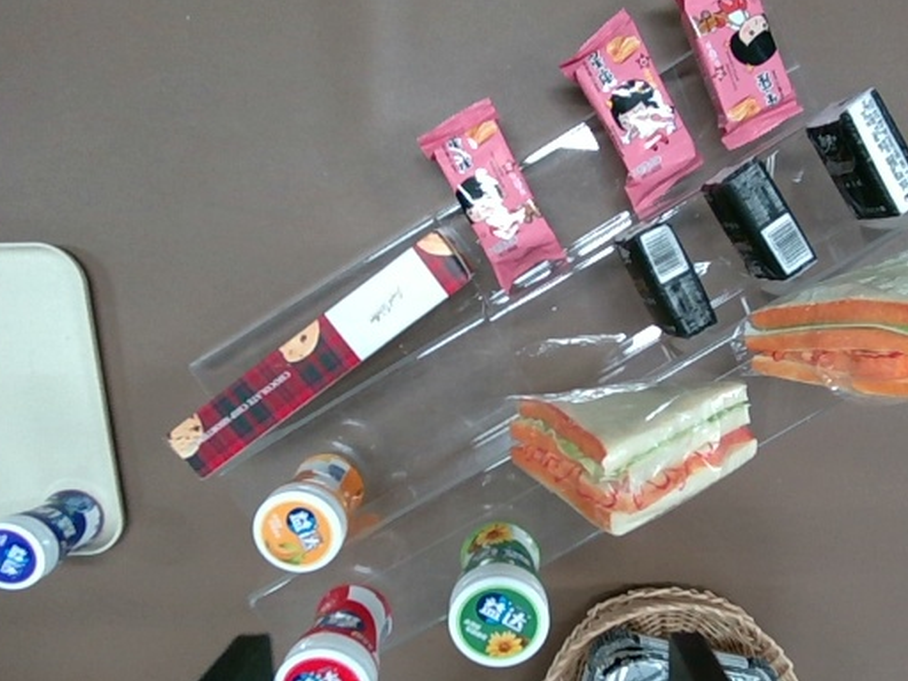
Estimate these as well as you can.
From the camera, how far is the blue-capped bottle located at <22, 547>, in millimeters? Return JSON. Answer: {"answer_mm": 513}
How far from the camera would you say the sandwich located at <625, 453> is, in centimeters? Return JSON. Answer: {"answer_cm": 32.6}
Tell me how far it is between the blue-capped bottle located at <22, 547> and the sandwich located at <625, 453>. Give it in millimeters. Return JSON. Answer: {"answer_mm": 475}
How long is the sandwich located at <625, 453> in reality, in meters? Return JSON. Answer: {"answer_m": 0.145}
